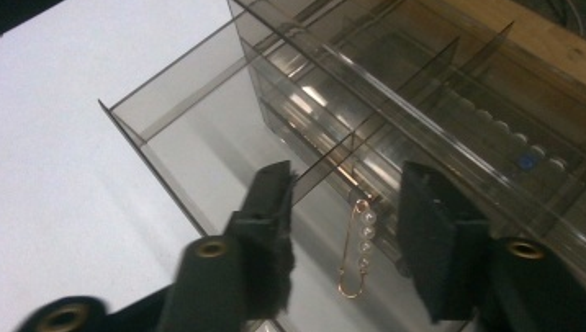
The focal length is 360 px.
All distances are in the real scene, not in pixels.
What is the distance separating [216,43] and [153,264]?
135 millimetres

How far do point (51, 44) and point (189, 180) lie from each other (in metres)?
0.191

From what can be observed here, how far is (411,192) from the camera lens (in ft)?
0.289

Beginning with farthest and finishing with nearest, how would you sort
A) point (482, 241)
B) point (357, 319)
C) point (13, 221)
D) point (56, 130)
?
point (56, 130) → point (13, 221) → point (357, 319) → point (482, 241)

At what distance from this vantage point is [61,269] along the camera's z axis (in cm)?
22.0

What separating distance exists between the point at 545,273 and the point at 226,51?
148mm

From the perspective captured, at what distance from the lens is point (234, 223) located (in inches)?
3.00

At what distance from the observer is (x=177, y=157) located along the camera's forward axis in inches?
9.72

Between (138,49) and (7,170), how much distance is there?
0.129 m

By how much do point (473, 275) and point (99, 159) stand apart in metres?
0.252

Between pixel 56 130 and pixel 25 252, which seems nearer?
pixel 25 252

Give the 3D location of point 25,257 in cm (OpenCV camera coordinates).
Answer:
(-16.5, 5.7, 22.6)

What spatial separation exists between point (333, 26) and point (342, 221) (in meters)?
0.113

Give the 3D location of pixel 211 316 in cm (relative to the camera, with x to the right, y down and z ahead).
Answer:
(-1.2, 2.3, 5.5)

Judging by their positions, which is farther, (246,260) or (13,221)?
(13,221)

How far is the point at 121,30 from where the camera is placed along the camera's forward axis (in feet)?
1.020

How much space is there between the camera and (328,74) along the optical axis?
0.432ft

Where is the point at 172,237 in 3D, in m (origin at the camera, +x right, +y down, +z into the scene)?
(-0.074, 0.044, 0.221)

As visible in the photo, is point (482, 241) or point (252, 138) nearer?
point (482, 241)

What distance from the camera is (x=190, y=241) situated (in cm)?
22.0

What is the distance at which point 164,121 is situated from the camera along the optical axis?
0.165 m

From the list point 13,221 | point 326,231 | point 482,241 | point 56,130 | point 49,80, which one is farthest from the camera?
point 49,80

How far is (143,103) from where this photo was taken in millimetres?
152
